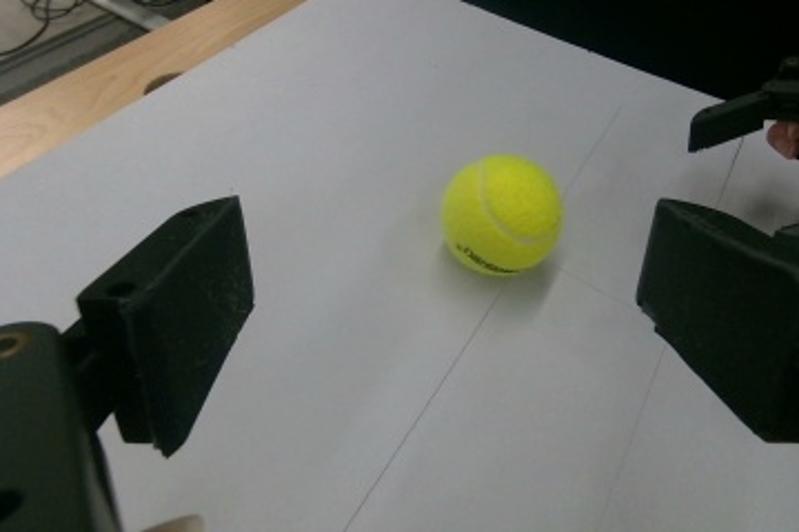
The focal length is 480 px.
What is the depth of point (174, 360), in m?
0.07
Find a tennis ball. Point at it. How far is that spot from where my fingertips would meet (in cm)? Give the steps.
Where the fingertips would meet: pixel (435, 245), depth ≈ 10.8 cm
Tennis ball: pixel (502, 205), depth ≈ 23.9 cm
Ahead = object depth - fingertip depth = 23.9 - 10.8 = 13.1 cm
Right of the fingertips ≈ 3.9 cm
Down from the fingertips ≈ -2.6 cm
Distance = √(ahead² + right² + down²) = √(13.1² + 3.9² + (-2.6)²) = 13.9 cm
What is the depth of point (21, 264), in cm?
26.7
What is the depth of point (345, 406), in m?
0.23
